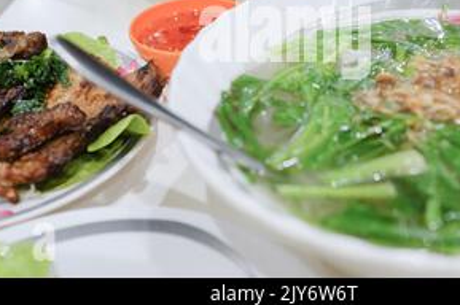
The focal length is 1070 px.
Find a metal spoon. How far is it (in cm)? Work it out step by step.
Pixel: (147, 102)
Endpoints: (53, 45), (268, 173)
Apparent size = sqrt((268 - 53)^2 + (173 - 45)^2) = 250 px
True size: about 12.5 cm
Depth = focal length * true size / apparent size = 1070 * 12.5 / 250 = 53.5 cm
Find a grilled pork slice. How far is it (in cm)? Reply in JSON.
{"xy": [59, 145], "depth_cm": 61.0}
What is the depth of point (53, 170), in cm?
60.0
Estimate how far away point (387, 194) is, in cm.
52.9
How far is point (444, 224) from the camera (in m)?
0.516
